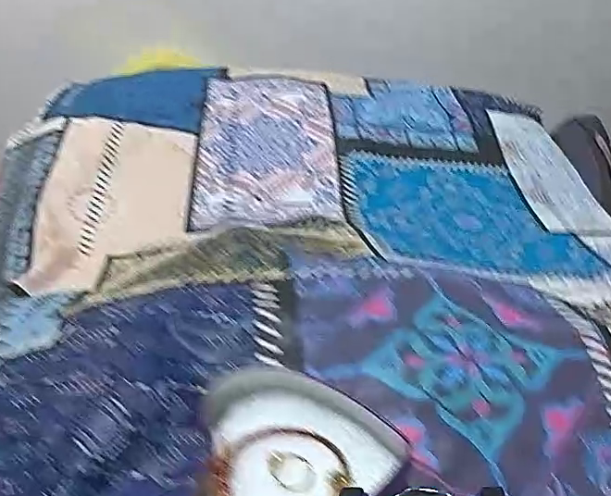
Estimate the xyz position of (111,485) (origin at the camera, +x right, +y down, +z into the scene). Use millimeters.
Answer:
(-99, 108, 248)

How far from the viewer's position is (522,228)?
0.62 m

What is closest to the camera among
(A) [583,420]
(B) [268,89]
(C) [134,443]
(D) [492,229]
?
(C) [134,443]

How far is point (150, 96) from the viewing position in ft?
2.41

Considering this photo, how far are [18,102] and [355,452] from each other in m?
1.47

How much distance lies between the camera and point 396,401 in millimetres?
291

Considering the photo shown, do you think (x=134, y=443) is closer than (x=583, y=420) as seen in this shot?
Yes

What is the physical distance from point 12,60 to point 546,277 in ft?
4.61

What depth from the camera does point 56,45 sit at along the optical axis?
51.90 inches

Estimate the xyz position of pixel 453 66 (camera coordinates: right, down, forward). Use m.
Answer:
(0.388, -0.524, 1.513)

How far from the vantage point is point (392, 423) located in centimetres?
28.2

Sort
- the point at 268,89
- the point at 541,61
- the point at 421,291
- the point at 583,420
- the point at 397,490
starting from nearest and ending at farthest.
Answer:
the point at 397,490, the point at 583,420, the point at 421,291, the point at 268,89, the point at 541,61

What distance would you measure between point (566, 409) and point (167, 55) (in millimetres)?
1357

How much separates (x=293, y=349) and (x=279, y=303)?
0.111 ft

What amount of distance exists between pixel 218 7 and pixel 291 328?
1.24 metres

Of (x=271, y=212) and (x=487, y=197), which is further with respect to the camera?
(x=487, y=197)

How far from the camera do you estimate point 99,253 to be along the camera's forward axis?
540 mm

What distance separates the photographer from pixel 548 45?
149.6 centimetres

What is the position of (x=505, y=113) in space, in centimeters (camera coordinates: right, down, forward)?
(29.2, -21.3, 81.2)

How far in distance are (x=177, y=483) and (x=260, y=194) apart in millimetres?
420

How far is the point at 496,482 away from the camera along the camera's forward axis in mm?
259

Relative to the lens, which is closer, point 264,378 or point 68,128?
point 264,378

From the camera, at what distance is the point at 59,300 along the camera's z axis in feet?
1.34
